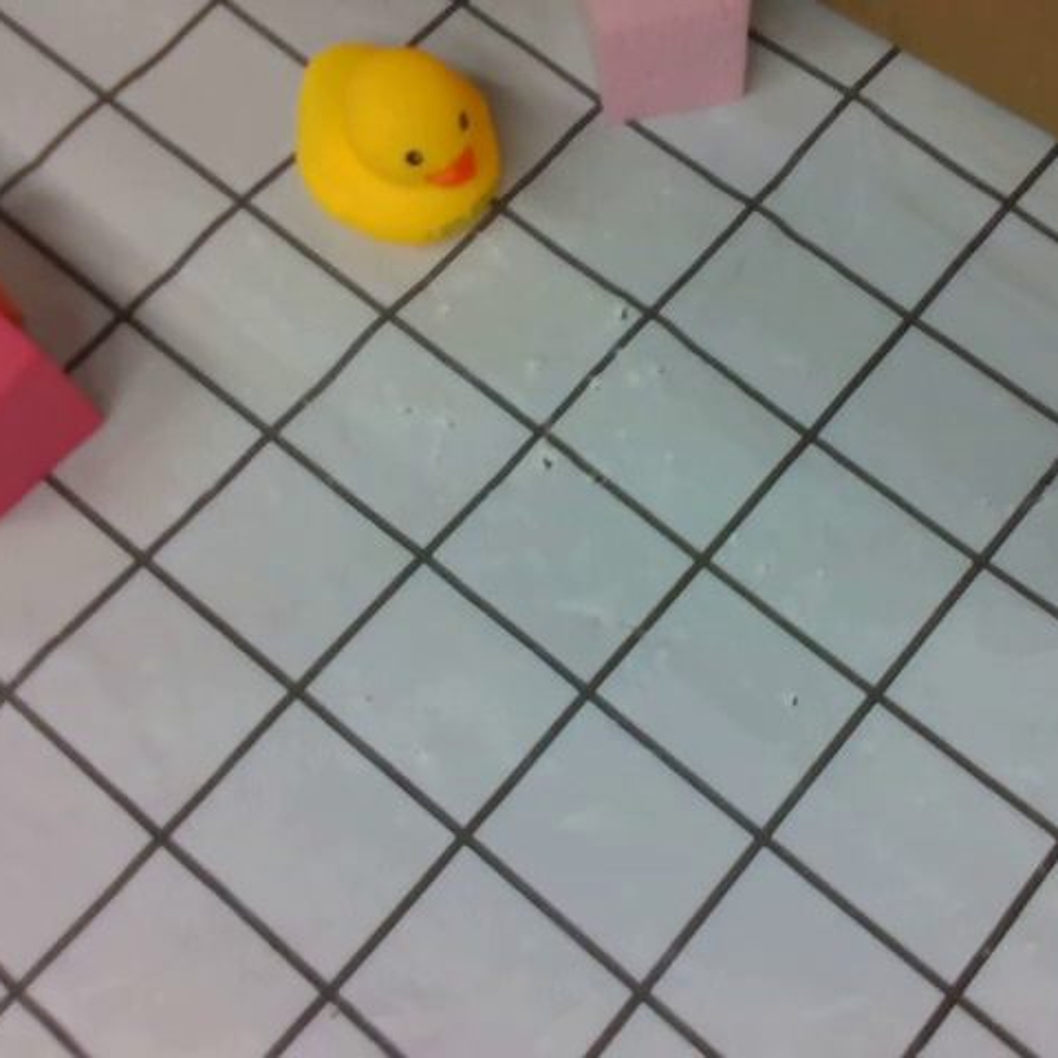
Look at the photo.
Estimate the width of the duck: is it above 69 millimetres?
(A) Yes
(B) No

B

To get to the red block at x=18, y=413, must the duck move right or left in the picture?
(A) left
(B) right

A

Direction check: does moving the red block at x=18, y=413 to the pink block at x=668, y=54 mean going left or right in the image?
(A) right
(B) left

A

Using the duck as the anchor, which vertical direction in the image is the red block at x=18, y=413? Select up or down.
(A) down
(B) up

A

